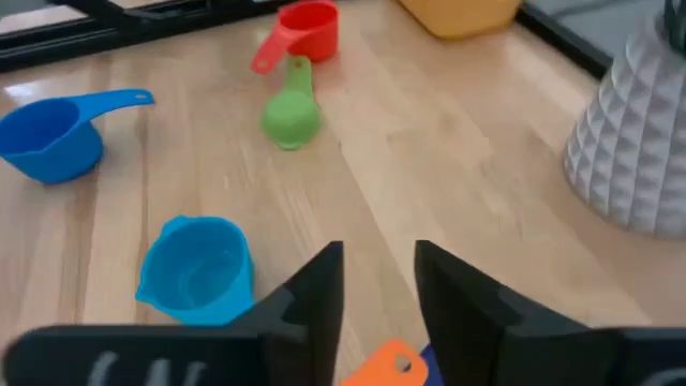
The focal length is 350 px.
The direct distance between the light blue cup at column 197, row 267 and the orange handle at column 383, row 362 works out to 0.155 meters.
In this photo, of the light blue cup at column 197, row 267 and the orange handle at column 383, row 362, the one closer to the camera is the orange handle.
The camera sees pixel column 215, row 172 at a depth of 0.333 meters.
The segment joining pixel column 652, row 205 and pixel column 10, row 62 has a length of 0.720 meters.
